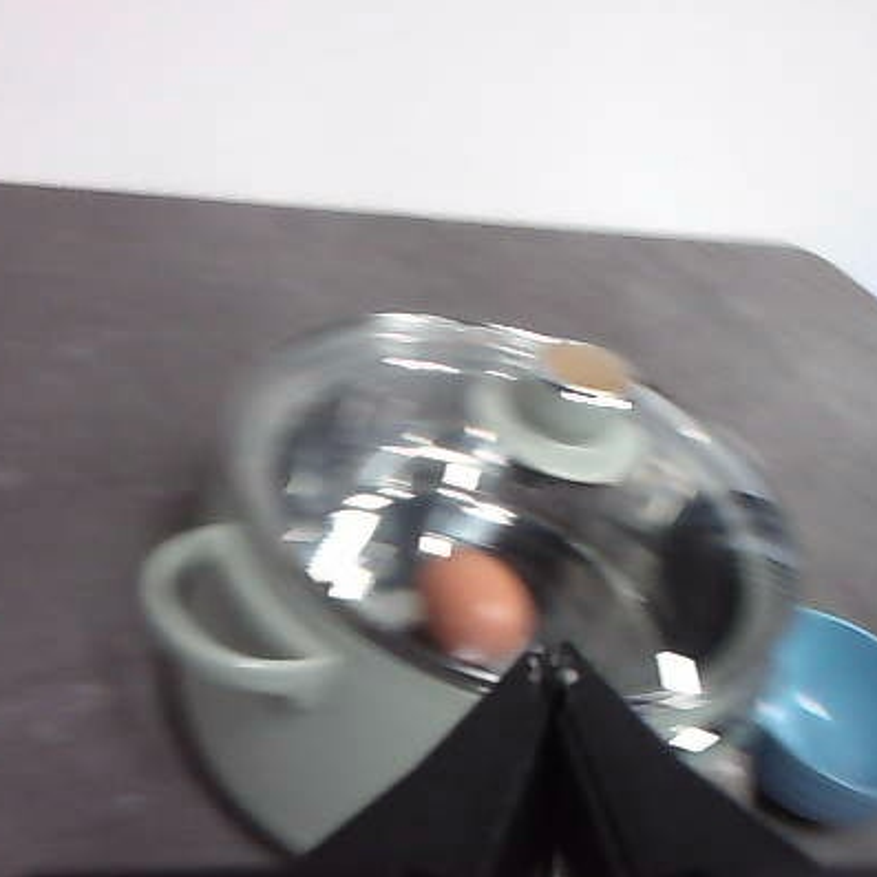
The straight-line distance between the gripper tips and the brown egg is 296 millimetres.
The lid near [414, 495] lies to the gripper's left.
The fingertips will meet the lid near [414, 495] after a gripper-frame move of 68 millimetres to the left, 112 millimetres down and 347 millimetres forward.
